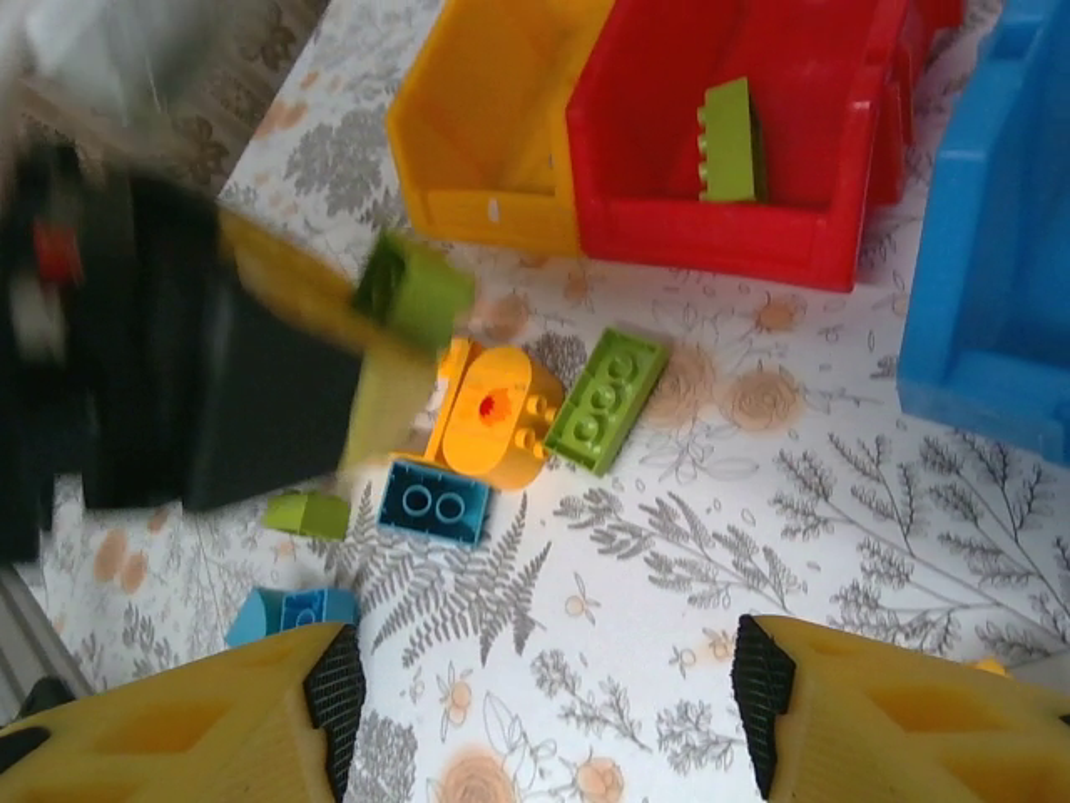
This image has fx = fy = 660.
Query: Is pulling the green lego at (x=606, y=398) to the right in the photo a way to move it away from the blue lego at (x=435, y=499)?
[A] no [B] yes
Result: B
Query: From the viewpoint of someone facing the lens, which side is the blue lego at (x=435, y=499) on when compared to the green lego at (x=606, y=398), right or left?
[A] right [B] left
Result: A
